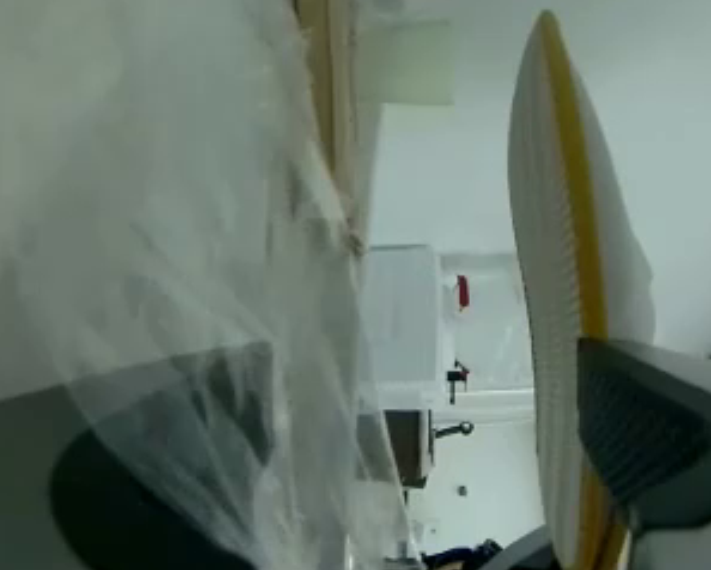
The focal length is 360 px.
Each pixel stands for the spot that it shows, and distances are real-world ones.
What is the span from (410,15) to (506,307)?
546mm

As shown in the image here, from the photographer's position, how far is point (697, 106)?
0.315 meters

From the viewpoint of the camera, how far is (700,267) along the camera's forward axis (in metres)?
0.703

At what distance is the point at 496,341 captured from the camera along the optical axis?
0.655 metres

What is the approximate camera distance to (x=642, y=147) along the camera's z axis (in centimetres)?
40.2

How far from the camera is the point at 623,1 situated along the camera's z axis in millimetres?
228

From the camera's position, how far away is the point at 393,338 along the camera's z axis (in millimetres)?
652

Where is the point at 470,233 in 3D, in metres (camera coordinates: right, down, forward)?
(0.217, -0.092, 0.660)

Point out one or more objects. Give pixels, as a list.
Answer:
- clear plastic bag (187, 262)

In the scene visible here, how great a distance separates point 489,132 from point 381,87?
0.747 ft

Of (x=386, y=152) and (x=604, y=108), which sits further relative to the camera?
(x=386, y=152)

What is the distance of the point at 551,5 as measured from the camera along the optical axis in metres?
0.257

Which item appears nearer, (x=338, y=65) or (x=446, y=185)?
(x=338, y=65)

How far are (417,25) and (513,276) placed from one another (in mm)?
554

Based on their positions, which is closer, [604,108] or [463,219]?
[604,108]

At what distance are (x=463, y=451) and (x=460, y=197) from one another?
447.8 cm

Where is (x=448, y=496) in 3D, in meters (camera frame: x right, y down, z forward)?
(1.047, 2.736, 4.433)

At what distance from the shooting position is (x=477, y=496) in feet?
14.308
